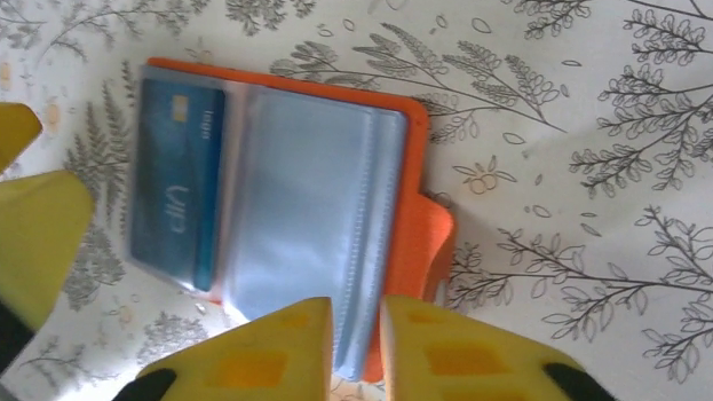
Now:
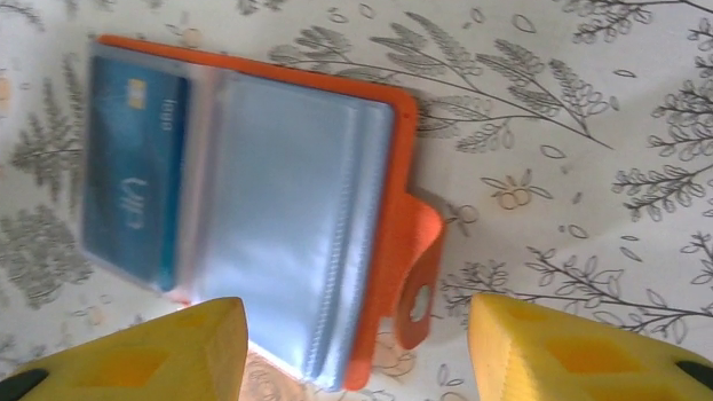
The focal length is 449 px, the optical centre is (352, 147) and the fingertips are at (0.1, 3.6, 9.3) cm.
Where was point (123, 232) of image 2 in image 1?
[166, 236]
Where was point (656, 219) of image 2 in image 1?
[610, 195]
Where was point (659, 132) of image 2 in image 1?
[606, 114]
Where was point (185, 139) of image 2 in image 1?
[222, 147]
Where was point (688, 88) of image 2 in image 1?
[628, 73]
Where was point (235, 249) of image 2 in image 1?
[263, 249]
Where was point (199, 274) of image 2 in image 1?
[231, 273]
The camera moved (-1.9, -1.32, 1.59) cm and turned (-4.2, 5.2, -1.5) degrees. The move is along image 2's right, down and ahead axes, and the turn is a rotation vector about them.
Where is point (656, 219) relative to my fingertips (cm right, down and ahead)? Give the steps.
Same point in image 1: (610, 195)
Lens distortion: small
Corrected for the turn = (610, 195) rotated by (4.2, -5.2, 1.5) degrees = (556, 166)
Disparity in x = 556 - 656 = -100 px
Pixels from centre = 556 - 352 = 204 px
Depth = (focal length * move right - pixels from centre * move ahead) / disparity = (449 * (-1.9) - 204 * 1.59) / (-100) = (-853.1 - 324.36) / (-100) = -1177.46 / (-100) = 11.8 cm
Right of the camera = (x - centre x) * depth / focal length = (656 - 352) * 11.8 / 449 = 8.0 cm
Down from the camera = (y - centre y) * depth / focal length = (219 - 147) * 11.8 / 449 = 1.9 cm
Offset = (right, down, depth) - fingertips = (8.0, 1.9, 11.8) - (0.1, 3.6, 9.3) = (7.9, -1.7, 2.5) cm
Would closing now pinch that exact spot? no
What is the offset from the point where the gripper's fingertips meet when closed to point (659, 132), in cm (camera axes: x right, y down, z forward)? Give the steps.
Same point in image 1: (606, 114)
Lens distortion: small
Corrected for the turn = (606, 114) rotated by (4.2, -5.2, 1.5) degrees = (557, 89)
Disparity in x = 557 - 659 = -102 px
Pixels from centre = 557 - 352 = 205 px
Depth = (focal length * move right - pixels from centre * move ahead) / disparity = (449 * (-1.9) - 205 * 1.59) / (-102) = (-853.1 - 325.95) / (-102) = -1179.05 / (-102) = 11.6 cm
Right of the camera ≈ 8.1 cm
Down from the camera ≈ -0.4 cm
Offset = (right, down, depth) - fingertips = (8.1, -0.4, 11.6) - (0.1, 3.6, 9.3) = (8.0, -4.0, 2.3) cm
Would closing now pinch that exact spot? no
